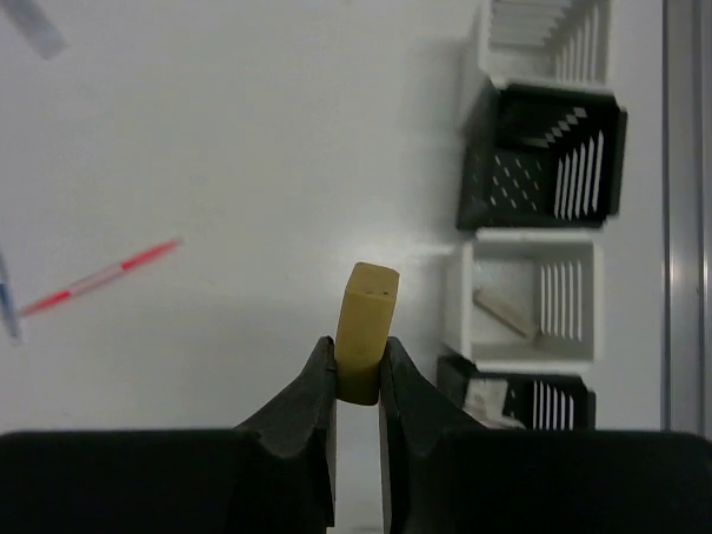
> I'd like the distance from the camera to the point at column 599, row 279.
27.5 cm.
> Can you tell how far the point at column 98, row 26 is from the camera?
40.3 cm.
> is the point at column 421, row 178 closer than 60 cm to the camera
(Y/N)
Y.
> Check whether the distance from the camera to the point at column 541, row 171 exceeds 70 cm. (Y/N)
N.
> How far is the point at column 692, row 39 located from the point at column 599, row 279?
28.3 cm.
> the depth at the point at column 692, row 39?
39.9 cm.
